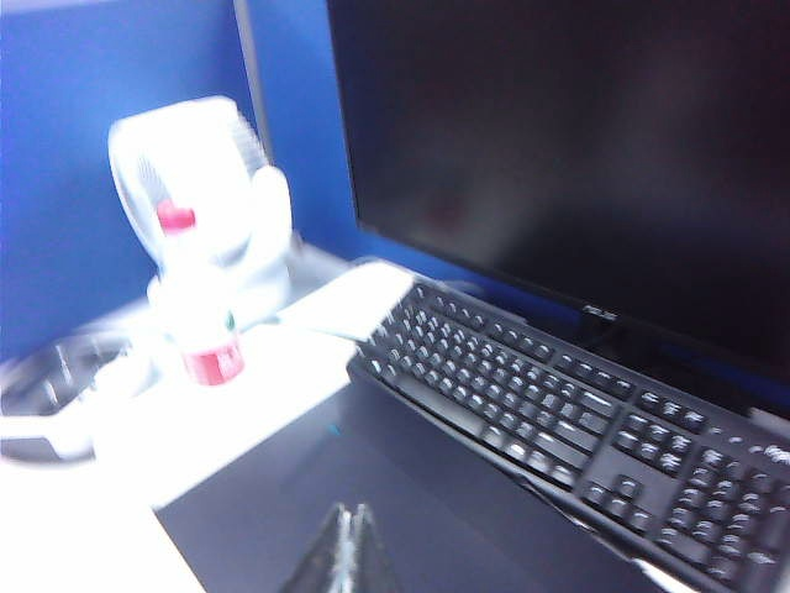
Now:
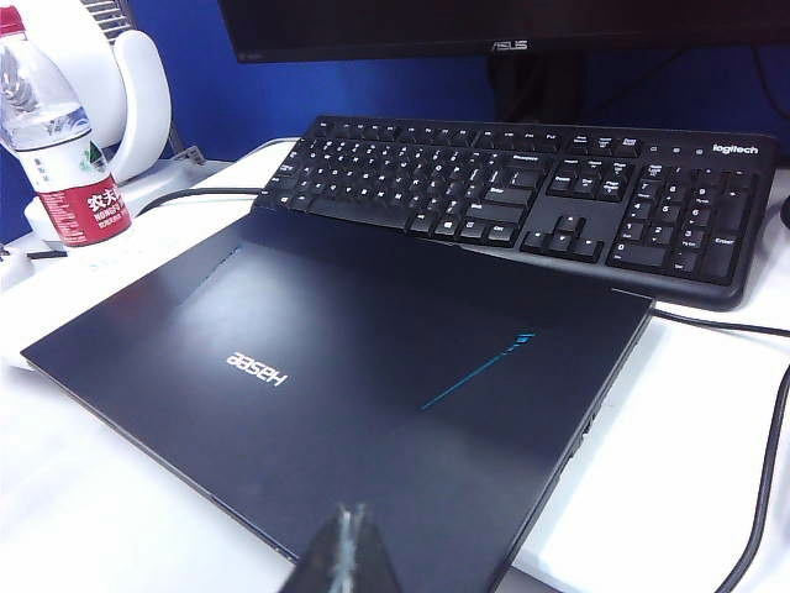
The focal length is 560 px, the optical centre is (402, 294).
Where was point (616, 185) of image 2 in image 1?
[676, 461]
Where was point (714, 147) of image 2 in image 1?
[769, 449]
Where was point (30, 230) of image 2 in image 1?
[146, 300]
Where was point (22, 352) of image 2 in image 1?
[150, 508]
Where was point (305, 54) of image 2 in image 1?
[417, 246]
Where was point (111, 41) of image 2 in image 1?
[248, 170]
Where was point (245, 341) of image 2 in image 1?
hidden
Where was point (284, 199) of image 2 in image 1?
[375, 364]
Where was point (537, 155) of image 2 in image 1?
[608, 398]
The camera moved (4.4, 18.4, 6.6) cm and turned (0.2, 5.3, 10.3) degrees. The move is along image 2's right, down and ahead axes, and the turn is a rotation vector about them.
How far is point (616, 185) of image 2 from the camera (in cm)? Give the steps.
In image 1: (676, 461)
Lens distortion: small
Without the rotation = (676, 461) rotated by (-0.2, -5.3, -10.3) degrees = (639, 411)
Disparity in y = 411 - 185 = 226 px
Pixels from centre = 411 - 294 = 117 px
Depth = (focal length * move down - pixels from centre * move ahead) / disparity = (560 * 18.4 - 117 * 6.6) / 226 = (10304 - 772.2) / 226 = 9531.8 / 226 = 42.2 cm
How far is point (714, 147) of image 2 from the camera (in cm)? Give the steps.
In image 1: (769, 449)
Lens distortion: small
Without the rotation = (769, 449) rotated by (-0.2, -5.3, -10.3) degrees = (720, 383)
Disparity in y = 383 - 147 = 236 px
Pixels from centre = 383 - 294 = 89 px
Depth = (focal length * move down - pixels from centre * move ahead) / disparity = (560 * 18.4 - 89 * 6.6) / 236 = (10304 - 587.4) / 236 = 9716.6 / 236 = 41.2 cm
